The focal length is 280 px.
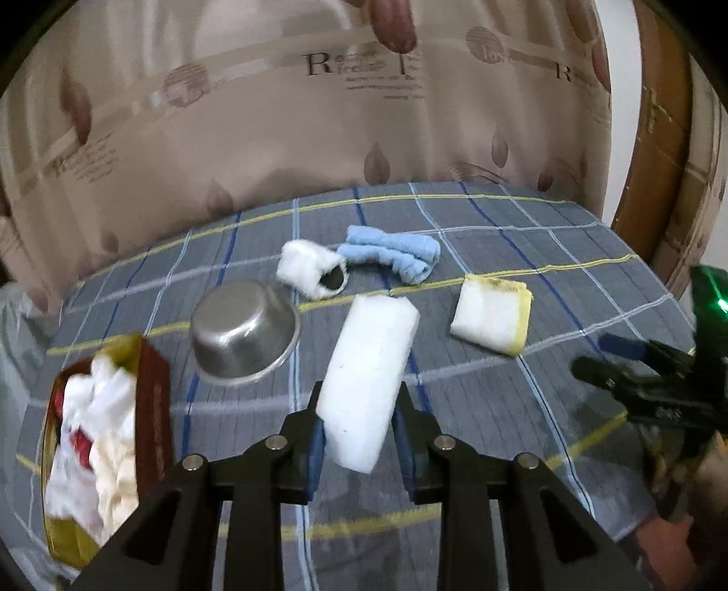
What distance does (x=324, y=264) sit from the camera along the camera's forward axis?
0.968 feet

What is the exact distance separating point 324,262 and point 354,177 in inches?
9.88

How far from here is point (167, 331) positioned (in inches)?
11.19

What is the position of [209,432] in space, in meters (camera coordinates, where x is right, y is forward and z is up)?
(-0.128, 0.199, -0.101)

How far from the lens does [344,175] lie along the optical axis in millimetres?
450

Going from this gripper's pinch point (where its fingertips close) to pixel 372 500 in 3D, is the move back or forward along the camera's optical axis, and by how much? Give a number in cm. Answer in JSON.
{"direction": "forward", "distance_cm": 2.9}

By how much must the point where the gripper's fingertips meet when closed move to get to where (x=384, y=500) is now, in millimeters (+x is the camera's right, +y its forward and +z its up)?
(17, 28, -92)

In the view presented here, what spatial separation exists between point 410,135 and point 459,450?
481 mm

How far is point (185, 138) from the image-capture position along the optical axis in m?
0.31

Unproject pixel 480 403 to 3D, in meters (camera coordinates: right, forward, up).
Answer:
(0.099, 0.204, -0.072)

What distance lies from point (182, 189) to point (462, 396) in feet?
1.66

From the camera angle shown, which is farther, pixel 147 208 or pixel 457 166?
pixel 457 166

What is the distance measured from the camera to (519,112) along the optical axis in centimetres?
37.7

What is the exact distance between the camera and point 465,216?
412 millimetres

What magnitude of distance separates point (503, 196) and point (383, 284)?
365 mm

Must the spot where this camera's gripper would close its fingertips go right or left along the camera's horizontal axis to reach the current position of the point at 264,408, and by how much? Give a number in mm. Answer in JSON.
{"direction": "left", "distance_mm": 79}

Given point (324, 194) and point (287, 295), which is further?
point (324, 194)

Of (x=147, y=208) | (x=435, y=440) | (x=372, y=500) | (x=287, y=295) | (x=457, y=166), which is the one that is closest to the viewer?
(x=435, y=440)

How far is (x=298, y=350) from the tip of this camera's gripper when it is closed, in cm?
13.7

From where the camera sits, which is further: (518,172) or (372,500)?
(518,172)

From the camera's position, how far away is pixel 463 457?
66mm

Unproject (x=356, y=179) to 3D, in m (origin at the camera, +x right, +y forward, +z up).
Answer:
(-0.005, 0.462, 0.241)

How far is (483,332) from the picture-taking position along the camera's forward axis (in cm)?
23.3

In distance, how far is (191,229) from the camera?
44.1cm

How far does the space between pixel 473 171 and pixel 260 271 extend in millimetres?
449

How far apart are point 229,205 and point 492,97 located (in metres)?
0.52

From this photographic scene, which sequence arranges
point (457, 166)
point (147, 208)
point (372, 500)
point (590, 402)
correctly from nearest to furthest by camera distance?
point (372, 500) → point (590, 402) → point (147, 208) → point (457, 166)
